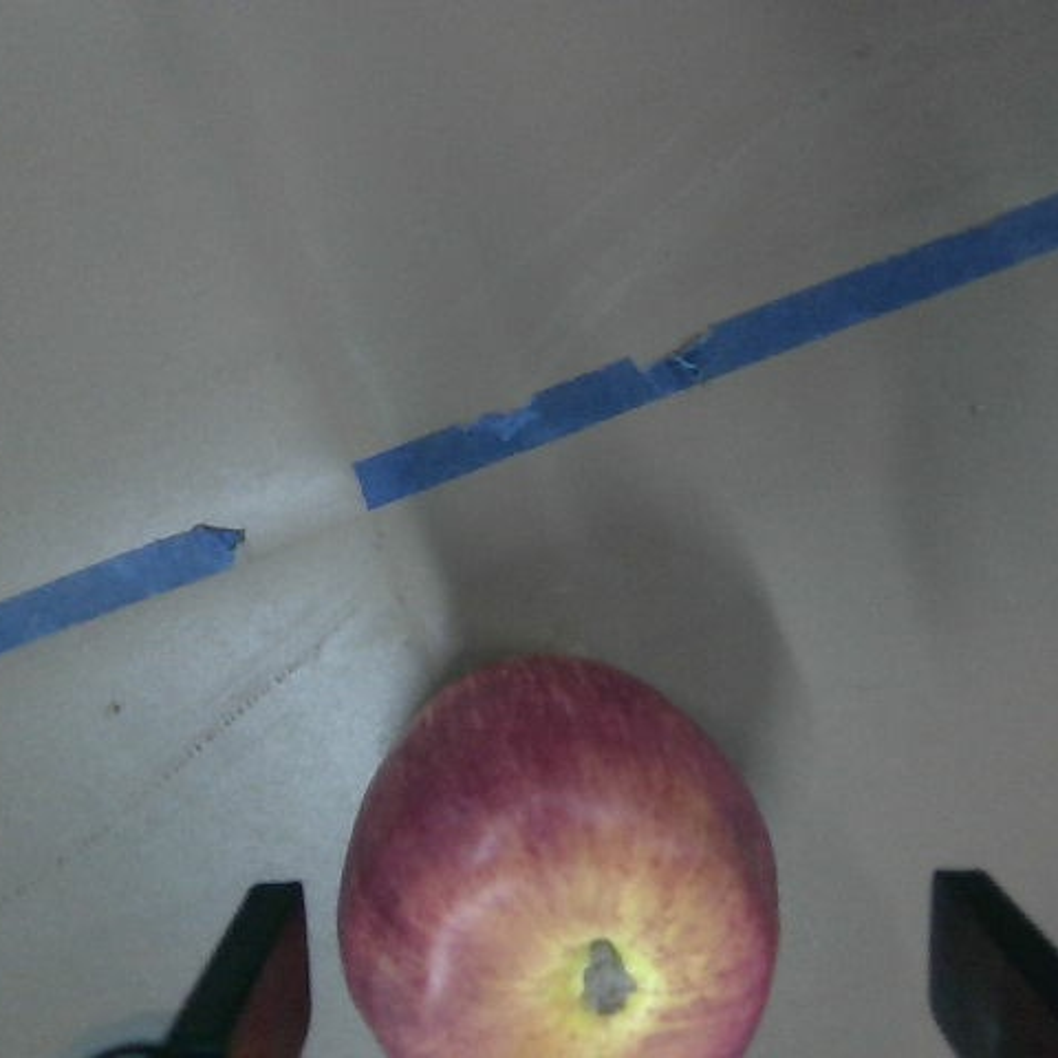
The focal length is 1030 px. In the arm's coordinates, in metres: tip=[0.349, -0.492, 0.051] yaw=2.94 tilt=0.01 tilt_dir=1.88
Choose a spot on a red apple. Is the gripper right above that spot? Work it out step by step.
Red apple: at (558, 887)
Going straight down, the gripper lands at: (611, 898)
Offset right in the picture ≈ -0.008 m
Offset up in the picture ≈ 0.008 m
Picture right, in the arm's axes = (cos(yaw), sin(yaw)) = (cos(2.94), sin(2.94)) = (-0.980, 0.200)
Picture up, in the arm's axes = (-sin(yaw), cos(yaw)) = (-0.200, -0.980)
Move = offset right × picture right + offset up × picture up = -0.008 × (-0.980, 0.200) + 0.008 × (-0.200, -0.980) = (0.006, -0.009) m
New position = tip + move = (0.349, -0.492) + (0.006, -0.009) = (0.355, -0.501) m
Length of the move = √(0.006² + (-0.009)²) = 0.011 m
Lined up (within 0.02 m)? 0.011 < 0.02, so yes
